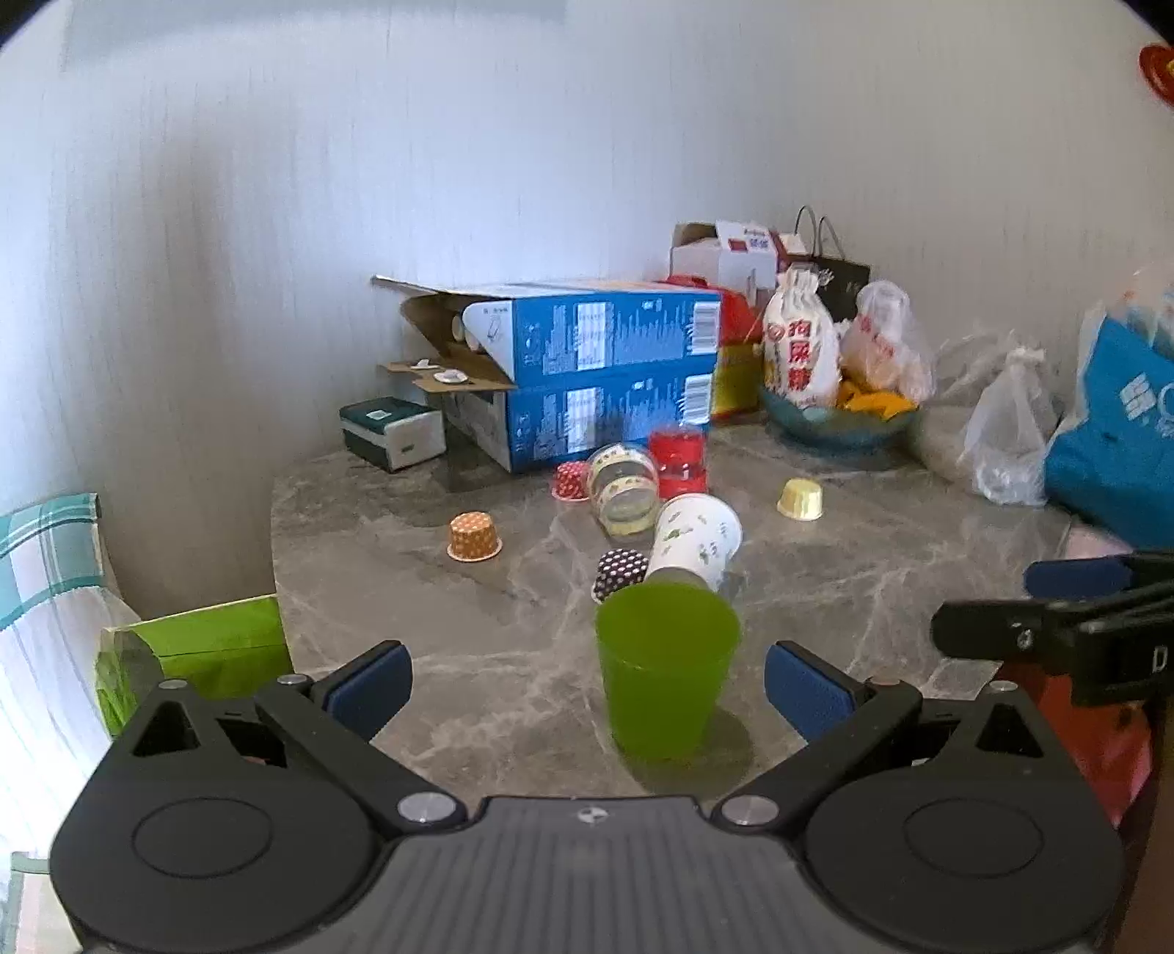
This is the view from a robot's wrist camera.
The green plastic cup measures 6.3 centimetres across.
